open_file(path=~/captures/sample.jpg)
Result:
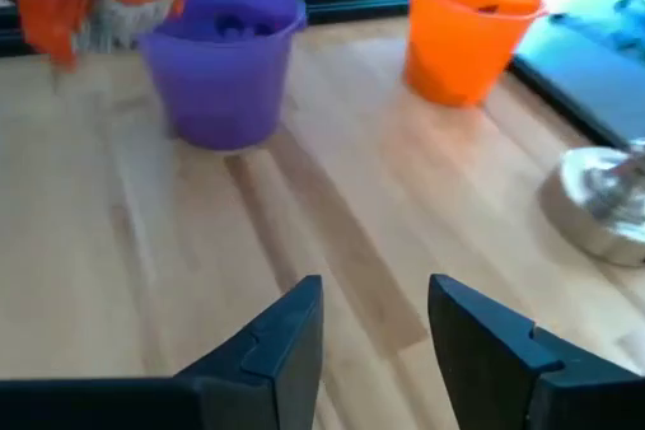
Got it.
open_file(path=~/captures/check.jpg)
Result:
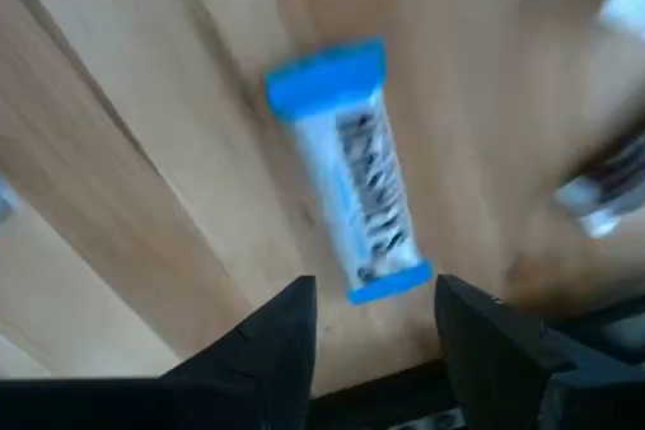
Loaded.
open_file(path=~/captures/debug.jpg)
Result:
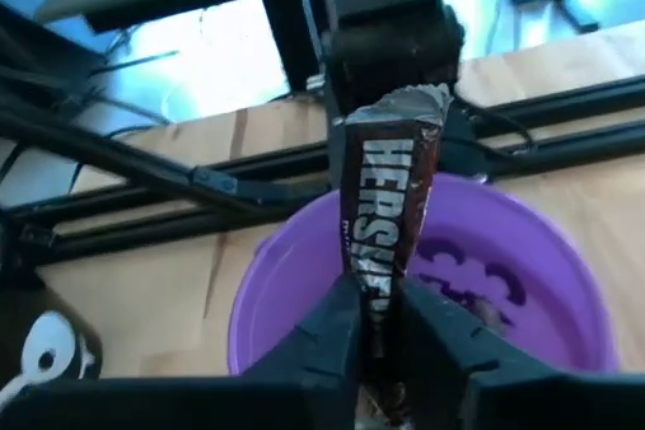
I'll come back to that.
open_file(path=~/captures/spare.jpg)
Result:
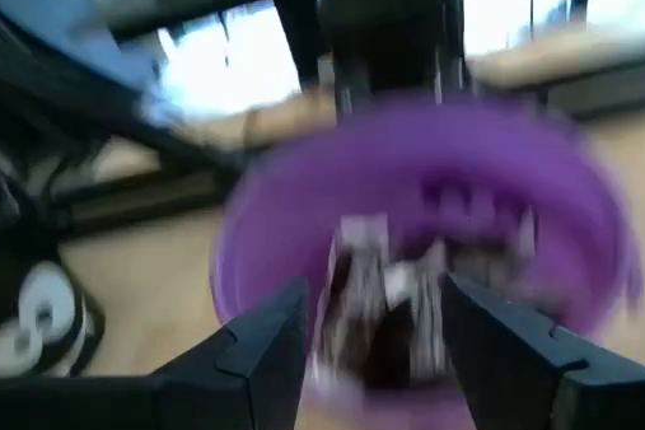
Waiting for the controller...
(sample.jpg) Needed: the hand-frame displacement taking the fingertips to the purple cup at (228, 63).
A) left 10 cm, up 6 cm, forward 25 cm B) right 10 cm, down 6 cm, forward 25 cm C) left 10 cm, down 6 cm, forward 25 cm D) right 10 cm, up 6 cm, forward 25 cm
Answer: A) left 10 cm, up 6 cm, forward 25 cm
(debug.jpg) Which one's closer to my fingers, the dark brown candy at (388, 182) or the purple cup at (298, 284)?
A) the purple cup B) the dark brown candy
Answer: B) the dark brown candy
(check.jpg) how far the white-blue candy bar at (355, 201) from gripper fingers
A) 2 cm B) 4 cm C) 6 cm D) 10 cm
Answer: B) 4 cm
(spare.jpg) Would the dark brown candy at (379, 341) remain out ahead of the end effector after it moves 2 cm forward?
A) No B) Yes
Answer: B) Yes
